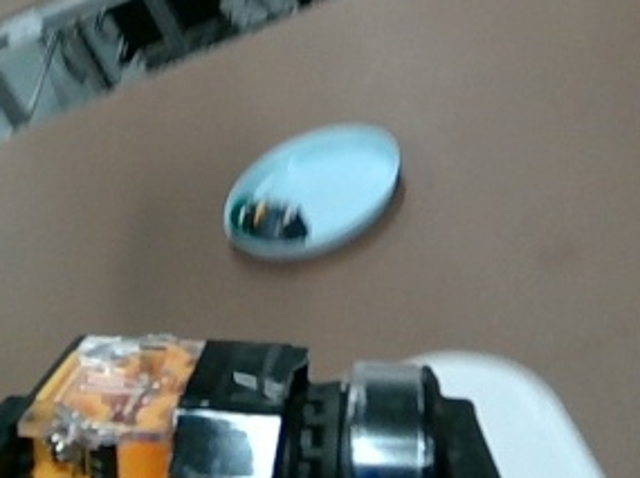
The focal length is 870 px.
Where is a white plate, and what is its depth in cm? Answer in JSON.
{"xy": [335, 171], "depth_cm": 89.5}
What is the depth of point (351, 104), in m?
1.02
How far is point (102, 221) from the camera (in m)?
1.01
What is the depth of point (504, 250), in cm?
72.0
